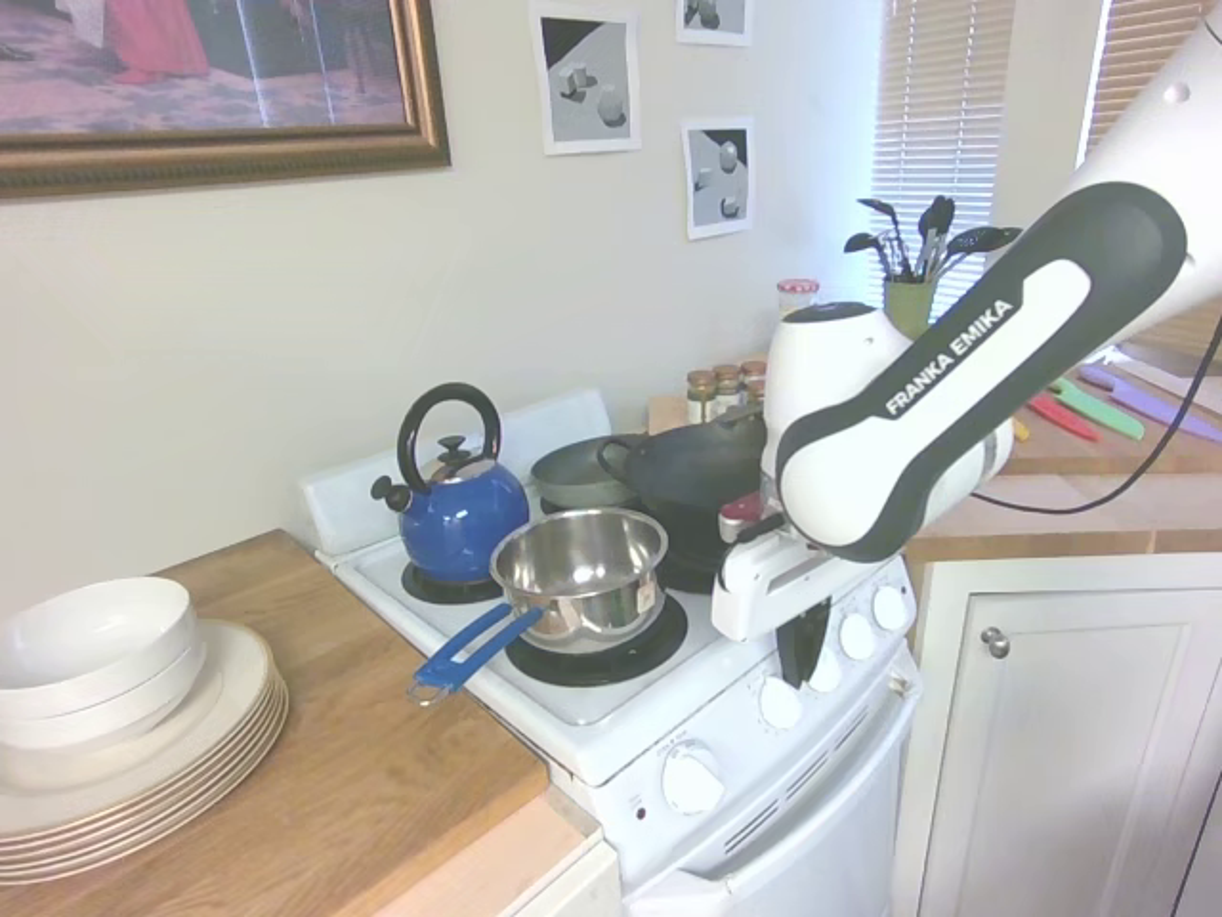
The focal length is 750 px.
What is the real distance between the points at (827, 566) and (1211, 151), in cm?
39.0
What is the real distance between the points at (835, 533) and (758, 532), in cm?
13.4
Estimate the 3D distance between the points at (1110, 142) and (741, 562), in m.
0.347
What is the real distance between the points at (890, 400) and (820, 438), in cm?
4.9
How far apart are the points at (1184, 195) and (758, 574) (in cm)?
35.0
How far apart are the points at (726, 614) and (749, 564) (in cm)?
4.9
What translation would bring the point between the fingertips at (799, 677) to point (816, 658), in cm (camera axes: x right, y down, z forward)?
1.2, -2.2, -1.5
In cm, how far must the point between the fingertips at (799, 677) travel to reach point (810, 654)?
3.4
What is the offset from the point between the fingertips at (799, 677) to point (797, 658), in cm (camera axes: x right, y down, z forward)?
-0.9, -2.5, -2.9
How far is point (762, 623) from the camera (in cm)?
59.8
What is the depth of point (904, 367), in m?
0.401
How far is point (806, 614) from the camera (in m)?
0.647
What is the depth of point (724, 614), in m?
0.592
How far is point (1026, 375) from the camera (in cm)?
36.1
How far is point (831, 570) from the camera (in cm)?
63.4
